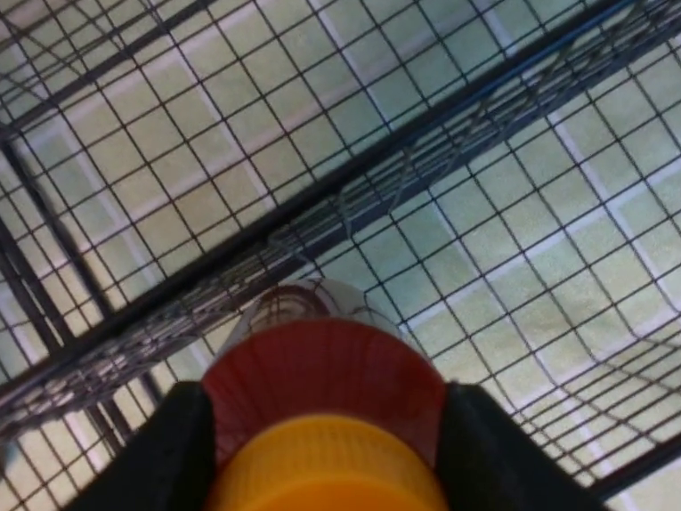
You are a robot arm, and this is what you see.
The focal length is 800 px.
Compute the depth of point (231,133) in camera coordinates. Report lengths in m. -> ~0.270 meters
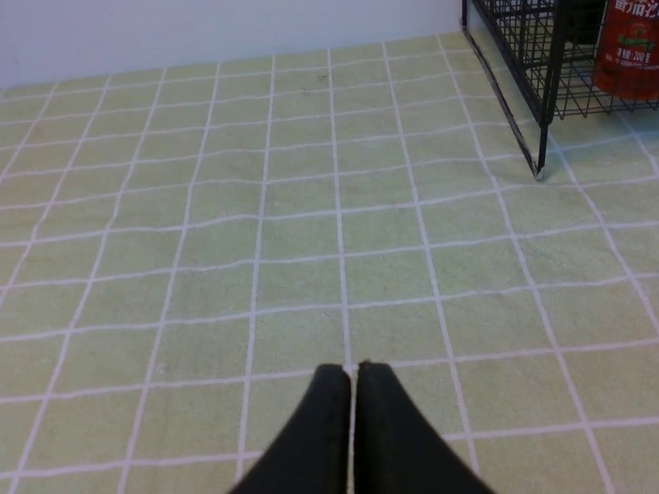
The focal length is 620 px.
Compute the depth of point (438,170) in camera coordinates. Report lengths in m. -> ~0.400 meters
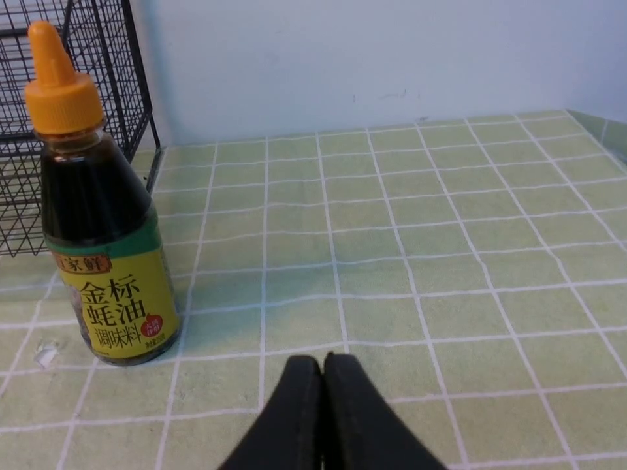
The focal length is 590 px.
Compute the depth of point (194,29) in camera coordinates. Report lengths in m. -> ~0.522 meters
